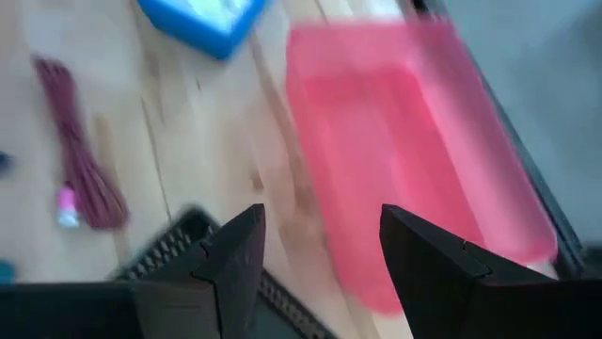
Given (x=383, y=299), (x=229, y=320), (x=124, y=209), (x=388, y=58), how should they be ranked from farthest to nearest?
(x=388, y=58) > (x=124, y=209) > (x=383, y=299) > (x=229, y=320)

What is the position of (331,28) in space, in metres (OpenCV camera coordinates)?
(0.030, -0.131, 0.287)

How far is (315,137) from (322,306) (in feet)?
0.493

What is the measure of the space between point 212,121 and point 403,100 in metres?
0.219

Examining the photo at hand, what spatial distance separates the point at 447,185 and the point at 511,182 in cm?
6.0

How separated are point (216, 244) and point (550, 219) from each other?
0.391 m

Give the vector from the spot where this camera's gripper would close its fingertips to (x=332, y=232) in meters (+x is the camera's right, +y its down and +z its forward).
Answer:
(0.021, 0.042, 0.180)

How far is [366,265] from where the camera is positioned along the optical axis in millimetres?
286

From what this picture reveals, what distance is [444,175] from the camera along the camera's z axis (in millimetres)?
338

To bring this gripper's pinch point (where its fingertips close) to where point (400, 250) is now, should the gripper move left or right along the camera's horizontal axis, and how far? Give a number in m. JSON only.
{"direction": "right", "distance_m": 0.019}

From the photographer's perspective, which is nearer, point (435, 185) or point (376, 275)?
point (376, 275)

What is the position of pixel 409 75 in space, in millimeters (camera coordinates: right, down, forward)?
(135, -113, 374)

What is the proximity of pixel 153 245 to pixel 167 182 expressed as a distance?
0.254 feet

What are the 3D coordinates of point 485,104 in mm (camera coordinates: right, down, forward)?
(185, -62, 301)

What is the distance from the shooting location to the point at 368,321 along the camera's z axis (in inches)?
10.60

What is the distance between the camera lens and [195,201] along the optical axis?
272 mm

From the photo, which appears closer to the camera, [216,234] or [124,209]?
[216,234]

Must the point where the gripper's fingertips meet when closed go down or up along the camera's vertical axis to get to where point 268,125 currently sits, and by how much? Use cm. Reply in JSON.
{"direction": "up", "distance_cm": 6.2}

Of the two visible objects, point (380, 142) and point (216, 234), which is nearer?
point (216, 234)

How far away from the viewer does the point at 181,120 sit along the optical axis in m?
0.295

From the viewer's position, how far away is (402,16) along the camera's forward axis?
40.7 centimetres

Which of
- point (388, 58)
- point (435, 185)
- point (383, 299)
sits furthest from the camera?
point (388, 58)

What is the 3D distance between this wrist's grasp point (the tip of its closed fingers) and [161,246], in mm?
155

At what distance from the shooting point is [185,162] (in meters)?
0.282

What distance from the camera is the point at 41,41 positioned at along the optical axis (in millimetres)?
291

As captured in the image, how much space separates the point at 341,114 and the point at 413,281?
269 millimetres

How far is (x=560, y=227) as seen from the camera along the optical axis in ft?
1.080
